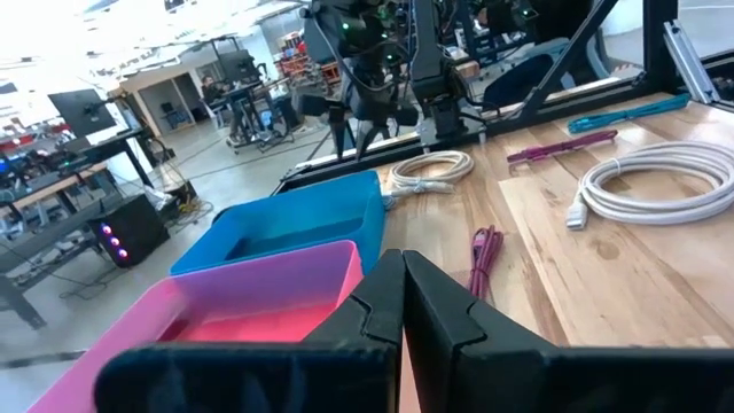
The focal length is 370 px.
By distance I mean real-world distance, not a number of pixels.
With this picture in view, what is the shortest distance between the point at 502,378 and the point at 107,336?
0.424 metres

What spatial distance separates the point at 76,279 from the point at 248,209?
369.5cm

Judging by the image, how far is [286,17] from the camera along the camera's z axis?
473.2 cm

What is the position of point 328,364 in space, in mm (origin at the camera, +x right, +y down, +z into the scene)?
(-4, 14, 34)

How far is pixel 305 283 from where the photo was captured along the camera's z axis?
0.361 meters

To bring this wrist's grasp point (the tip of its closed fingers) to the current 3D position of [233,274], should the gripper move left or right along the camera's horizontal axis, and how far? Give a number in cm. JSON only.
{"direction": "left", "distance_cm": 15.0}

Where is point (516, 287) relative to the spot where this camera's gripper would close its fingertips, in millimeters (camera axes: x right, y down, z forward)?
(125, 52, 229)

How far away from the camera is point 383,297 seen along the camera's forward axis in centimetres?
7.5

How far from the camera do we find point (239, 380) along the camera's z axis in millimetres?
35

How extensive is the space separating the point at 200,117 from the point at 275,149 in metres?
1.291

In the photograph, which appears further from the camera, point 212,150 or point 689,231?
point 212,150

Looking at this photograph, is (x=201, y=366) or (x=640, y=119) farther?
(x=640, y=119)

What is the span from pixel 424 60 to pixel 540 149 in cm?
25.9

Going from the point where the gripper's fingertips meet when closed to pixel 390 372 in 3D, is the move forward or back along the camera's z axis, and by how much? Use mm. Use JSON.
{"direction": "back", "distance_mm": 74}

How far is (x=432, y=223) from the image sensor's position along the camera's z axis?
1.621 feet

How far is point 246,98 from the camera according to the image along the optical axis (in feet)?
16.156

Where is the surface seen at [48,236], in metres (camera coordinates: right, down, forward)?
(-2.587, 0.219, 2.959)

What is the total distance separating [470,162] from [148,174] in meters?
4.216

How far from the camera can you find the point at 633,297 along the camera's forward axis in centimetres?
28.7

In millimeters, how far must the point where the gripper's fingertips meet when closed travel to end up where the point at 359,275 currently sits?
229

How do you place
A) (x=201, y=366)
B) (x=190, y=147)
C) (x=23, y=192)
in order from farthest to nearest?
1. (x=190, y=147)
2. (x=23, y=192)
3. (x=201, y=366)

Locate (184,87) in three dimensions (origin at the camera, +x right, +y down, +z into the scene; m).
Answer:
(-2.451, -1.611, 4.872)

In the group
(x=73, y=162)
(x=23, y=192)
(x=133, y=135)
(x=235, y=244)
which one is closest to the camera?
(x=235, y=244)

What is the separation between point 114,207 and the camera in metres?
3.117

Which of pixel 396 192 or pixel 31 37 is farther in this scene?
pixel 31 37

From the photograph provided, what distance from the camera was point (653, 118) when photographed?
569 mm

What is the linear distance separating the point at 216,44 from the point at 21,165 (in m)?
2.557
